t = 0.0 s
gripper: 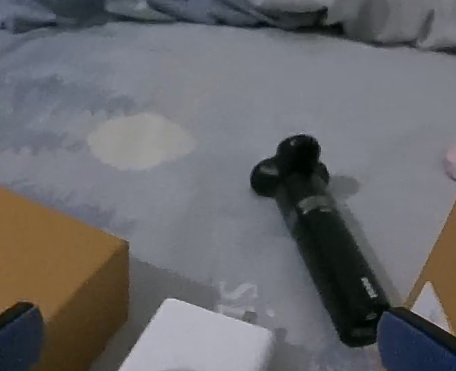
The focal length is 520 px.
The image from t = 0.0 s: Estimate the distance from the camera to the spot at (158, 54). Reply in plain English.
Roughly 0.531 m.
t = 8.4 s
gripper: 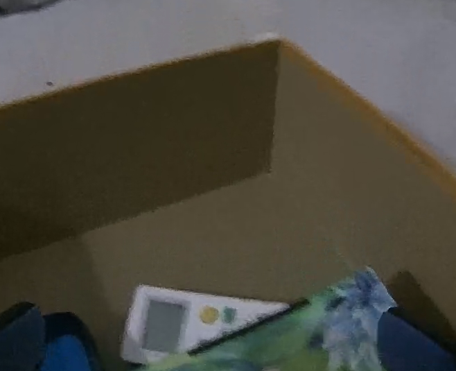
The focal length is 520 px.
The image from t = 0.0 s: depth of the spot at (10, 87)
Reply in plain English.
It's roughly 0.432 m from the lens.
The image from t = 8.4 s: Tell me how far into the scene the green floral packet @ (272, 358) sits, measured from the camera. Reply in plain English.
0.209 m.
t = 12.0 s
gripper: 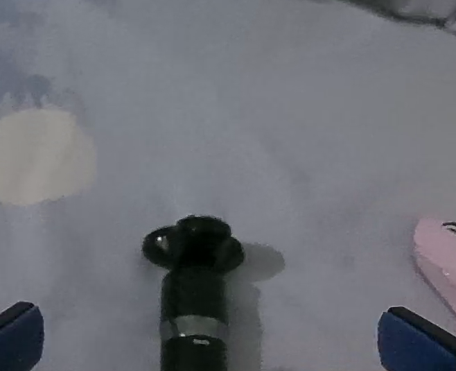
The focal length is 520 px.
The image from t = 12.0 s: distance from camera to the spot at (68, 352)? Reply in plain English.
Depth: 0.233 m.
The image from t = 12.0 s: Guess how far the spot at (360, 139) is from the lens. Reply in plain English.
Its depth is about 0.395 m.
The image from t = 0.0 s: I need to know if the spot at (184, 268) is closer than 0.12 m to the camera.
No.
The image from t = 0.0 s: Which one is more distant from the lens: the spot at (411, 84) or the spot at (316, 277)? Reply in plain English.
I think the spot at (411, 84).
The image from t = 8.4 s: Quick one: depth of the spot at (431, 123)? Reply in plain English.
Roughly 0.473 m.
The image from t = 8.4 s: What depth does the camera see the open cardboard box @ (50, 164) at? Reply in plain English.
0.300 m, roughly.
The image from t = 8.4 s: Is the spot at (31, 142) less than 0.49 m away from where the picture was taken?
Yes.
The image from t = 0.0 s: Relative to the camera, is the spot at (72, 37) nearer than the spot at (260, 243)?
No.
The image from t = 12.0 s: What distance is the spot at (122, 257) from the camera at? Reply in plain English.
Roughly 0.276 m.
